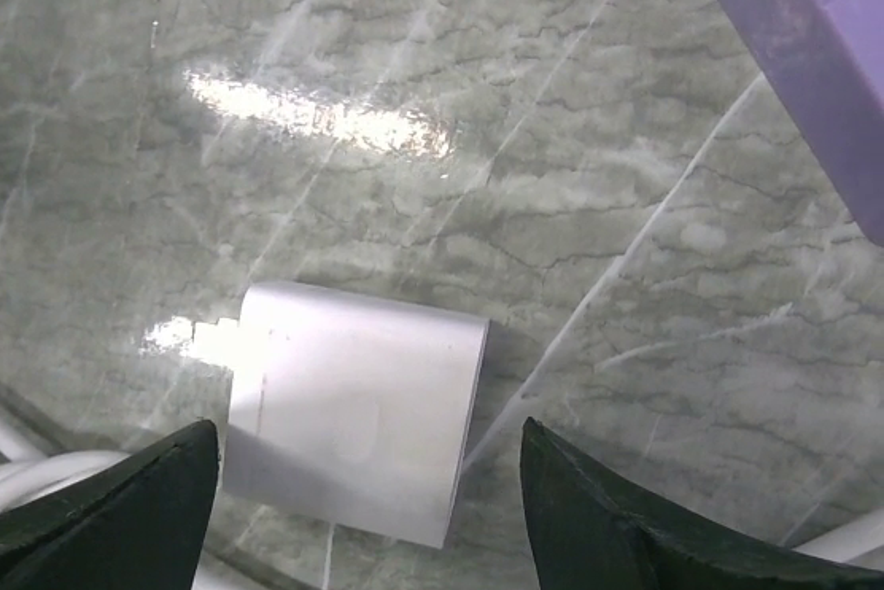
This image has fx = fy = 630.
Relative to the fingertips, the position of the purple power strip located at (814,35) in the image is higher.
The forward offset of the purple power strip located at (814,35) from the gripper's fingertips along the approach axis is 4.3 cm.
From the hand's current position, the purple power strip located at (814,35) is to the right.
